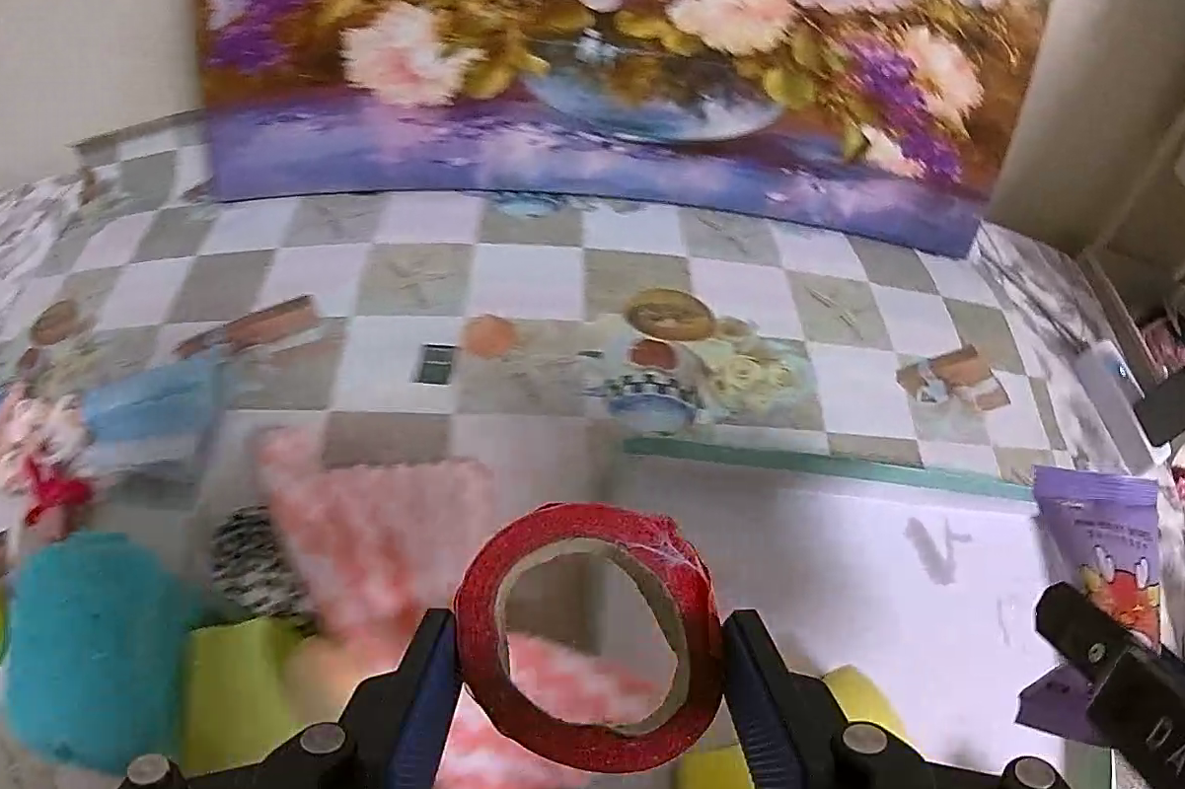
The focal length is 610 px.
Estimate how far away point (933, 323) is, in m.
0.370
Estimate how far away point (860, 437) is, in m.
0.321
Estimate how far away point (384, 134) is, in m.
0.341
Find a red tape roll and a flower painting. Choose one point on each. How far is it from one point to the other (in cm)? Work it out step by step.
Red tape roll: pixel (657, 558), depth ≈ 12.1 cm
Flower painting: pixel (756, 2), depth ≈ 28.3 cm
Difference in the image plane ≈ 32.1 cm
Depth difference = 28.3 − 12.1 = 16.2 cm
Straight-line distance = √(difference in the image plane² + depth difference²) = √(32.1² + 16.2²) = 36.0 cm
